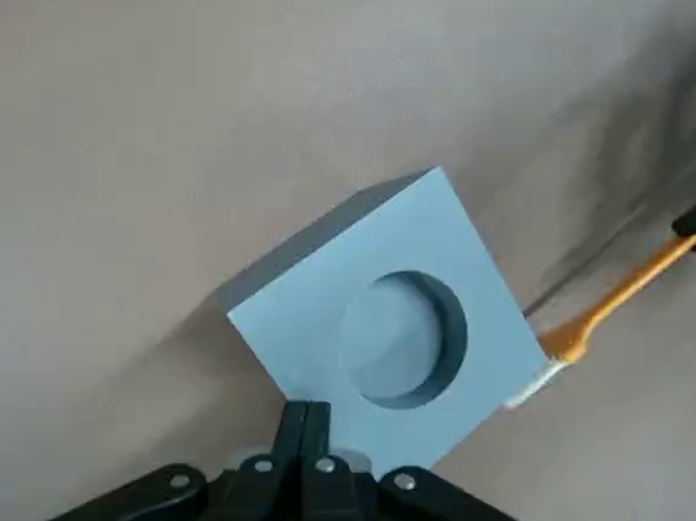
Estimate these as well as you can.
Q1. Give the 3D distance separating pixel [180, 197] and pixel [571, 187].
A1. 8.7 inches

Q2. Judging from the image, how far is the paintbrush near [619, 295] from pixel [326, 381]?
A2. 6.4 inches

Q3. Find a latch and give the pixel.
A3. Not visible

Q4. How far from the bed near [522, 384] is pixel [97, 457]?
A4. Not in frame

